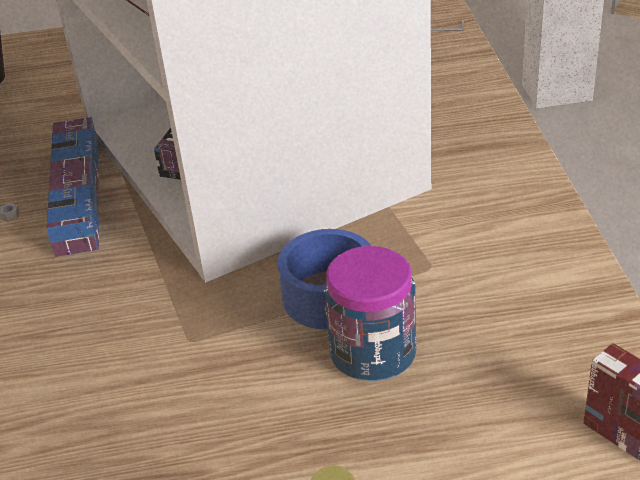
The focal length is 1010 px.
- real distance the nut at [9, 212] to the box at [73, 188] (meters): 0.084
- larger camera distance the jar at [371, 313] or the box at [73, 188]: box
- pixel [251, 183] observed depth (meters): 0.984
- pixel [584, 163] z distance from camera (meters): 2.322
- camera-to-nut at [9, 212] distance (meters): 1.123
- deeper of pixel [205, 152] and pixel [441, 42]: pixel [441, 42]
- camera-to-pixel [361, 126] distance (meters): 1.017
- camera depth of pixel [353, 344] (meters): 0.869
